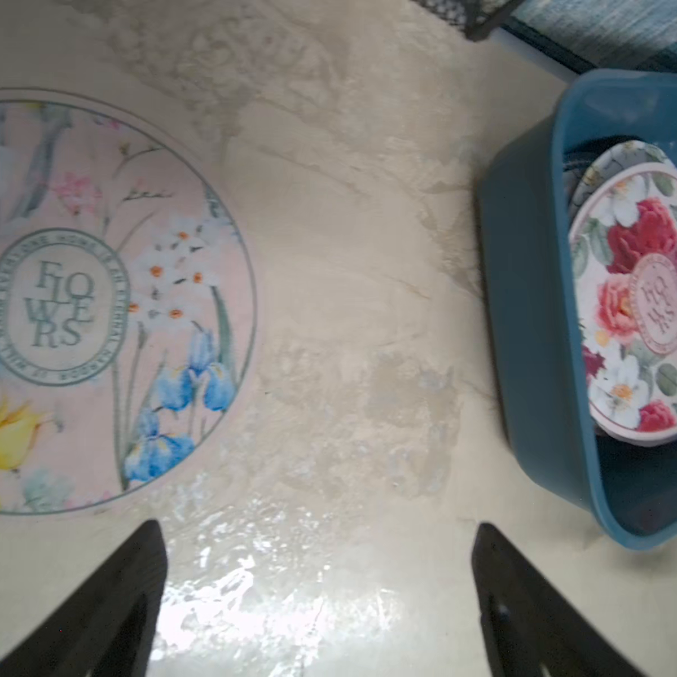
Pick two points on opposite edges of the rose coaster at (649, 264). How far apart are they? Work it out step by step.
True size ≈ 18.2 cm
Opposite edges: (638, 164), (669, 440)
Size in pixels = √((669 − 638)² + (440 − 164)²) = 278 px
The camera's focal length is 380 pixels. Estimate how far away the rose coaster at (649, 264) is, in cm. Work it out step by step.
Depth = focal length × true size ÷ size in pixels = 380 × 18.2 ÷ 278 = 24.9 cm
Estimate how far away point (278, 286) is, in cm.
20.0
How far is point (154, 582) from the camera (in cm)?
8.9
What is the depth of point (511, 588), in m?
0.08
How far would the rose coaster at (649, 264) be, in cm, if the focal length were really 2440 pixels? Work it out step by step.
Depth = focal length × true size ÷ size in pixels = 2440 × 18.2 ÷ 278 = 159.7 cm
